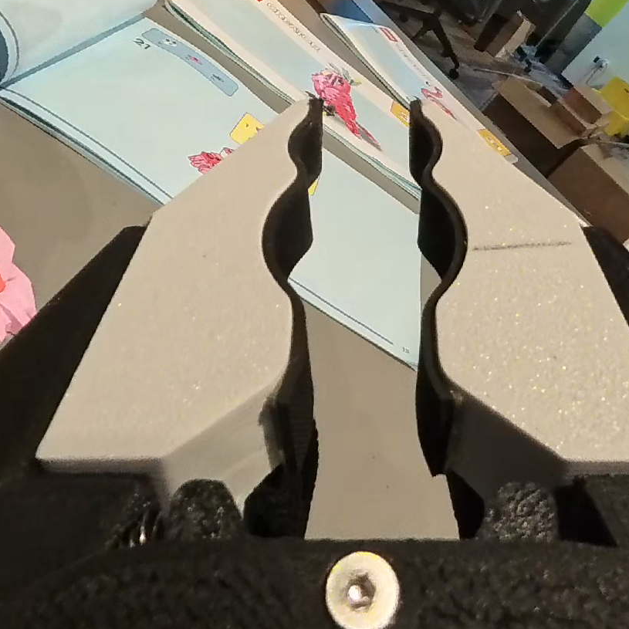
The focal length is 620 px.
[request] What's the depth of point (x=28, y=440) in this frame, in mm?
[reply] 74 mm
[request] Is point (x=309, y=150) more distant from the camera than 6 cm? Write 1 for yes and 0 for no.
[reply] 1
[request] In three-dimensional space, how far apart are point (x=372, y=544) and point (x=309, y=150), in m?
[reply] 0.08 m
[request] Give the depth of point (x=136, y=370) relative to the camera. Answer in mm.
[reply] 79 mm
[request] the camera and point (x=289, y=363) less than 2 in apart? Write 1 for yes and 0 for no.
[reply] 0
